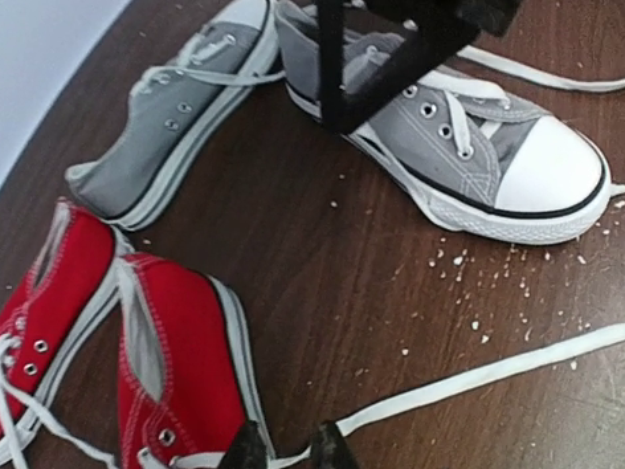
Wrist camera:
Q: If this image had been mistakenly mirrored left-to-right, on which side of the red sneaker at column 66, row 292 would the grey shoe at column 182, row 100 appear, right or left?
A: left
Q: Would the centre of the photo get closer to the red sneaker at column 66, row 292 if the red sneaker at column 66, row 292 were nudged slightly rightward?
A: yes
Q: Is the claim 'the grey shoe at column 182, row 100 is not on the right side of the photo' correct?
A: yes
